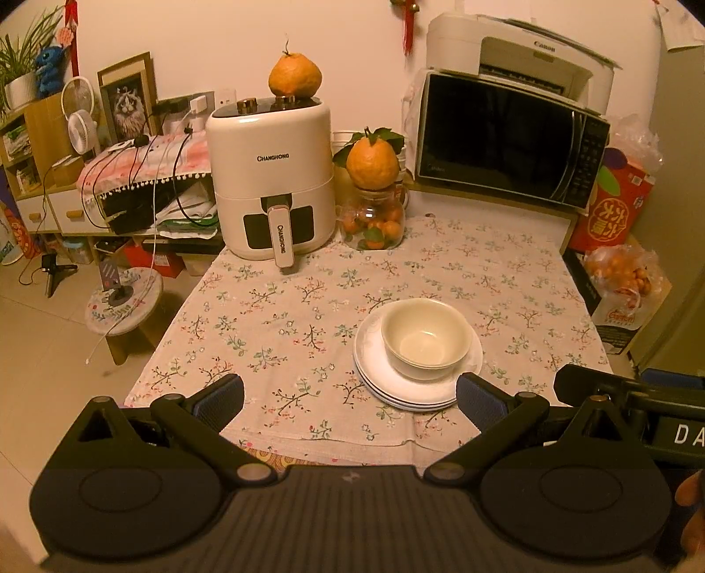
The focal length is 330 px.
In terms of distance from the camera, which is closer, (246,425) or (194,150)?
(246,425)

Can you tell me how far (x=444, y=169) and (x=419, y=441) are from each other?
20.55 inches

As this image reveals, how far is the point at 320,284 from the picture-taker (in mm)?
539

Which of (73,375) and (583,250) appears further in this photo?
(583,250)

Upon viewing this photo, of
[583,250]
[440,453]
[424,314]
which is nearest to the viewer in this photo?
[440,453]

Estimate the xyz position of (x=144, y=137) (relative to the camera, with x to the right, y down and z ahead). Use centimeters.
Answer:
(-66.3, -52.3, 81.4)

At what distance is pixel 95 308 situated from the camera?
669 mm

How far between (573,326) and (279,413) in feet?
1.654

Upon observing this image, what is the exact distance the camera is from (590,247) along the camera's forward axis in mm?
796

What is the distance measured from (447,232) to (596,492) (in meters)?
0.685

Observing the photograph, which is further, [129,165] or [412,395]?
[129,165]

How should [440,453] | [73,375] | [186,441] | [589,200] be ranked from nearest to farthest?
[186,441] < [440,453] < [589,200] < [73,375]

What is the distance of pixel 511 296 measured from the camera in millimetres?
537

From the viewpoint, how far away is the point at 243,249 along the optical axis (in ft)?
1.866

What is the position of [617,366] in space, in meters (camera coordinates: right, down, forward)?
(0.846, 0.212, 0.755)

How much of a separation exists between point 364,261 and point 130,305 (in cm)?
58.7

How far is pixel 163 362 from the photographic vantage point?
1.355 ft

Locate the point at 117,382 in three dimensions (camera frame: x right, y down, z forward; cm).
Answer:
(-61.7, 22.3, 69.3)

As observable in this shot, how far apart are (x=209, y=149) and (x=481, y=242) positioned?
0.569 m

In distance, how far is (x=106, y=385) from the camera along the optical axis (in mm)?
680

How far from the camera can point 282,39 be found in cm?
69.1

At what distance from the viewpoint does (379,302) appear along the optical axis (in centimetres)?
51.1

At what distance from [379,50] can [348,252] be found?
23.40 inches
